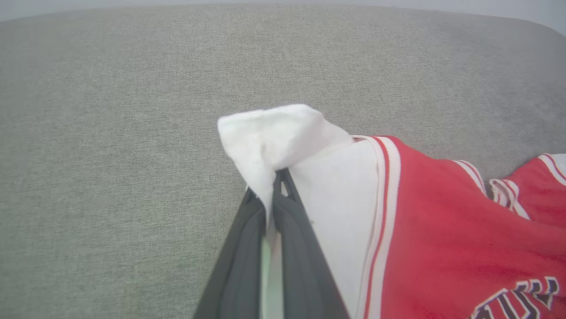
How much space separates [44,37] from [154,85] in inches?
7.18

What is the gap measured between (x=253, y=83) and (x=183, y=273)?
0.178 metres

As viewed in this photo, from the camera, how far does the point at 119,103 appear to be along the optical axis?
20.1 centimetres

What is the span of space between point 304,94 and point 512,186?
8.44 inches

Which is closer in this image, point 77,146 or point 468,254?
point 468,254

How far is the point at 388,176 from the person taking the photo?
158 millimetres

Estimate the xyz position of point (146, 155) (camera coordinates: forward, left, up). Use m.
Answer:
(0.180, 0.114, -0.002)

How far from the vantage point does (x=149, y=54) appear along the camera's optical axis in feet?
0.775

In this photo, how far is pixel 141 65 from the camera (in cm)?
22.7

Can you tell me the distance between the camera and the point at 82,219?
0.155 metres

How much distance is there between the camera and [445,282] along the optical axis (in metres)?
0.141

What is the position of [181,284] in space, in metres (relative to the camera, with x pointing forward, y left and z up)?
(0.145, 0.068, -0.090)

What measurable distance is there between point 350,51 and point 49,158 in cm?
32.3

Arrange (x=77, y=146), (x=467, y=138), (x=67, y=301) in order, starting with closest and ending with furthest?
1. (x=67, y=301)
2. (x=77, y=146)
3. (x=467, y=138)

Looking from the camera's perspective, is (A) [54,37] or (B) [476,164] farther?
(A) [54,37]

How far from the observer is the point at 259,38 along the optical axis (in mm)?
263

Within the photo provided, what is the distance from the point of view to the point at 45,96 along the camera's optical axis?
201 millimetres

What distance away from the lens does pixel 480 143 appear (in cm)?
22.0

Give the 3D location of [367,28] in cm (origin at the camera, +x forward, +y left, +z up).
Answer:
(29.6, -11.9, 17.3)

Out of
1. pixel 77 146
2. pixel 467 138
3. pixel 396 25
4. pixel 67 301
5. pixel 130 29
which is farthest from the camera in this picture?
pixel 396 25

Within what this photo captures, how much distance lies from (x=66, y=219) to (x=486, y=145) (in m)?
0.387

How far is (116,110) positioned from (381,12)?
1.230ft

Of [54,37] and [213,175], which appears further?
[54,37]
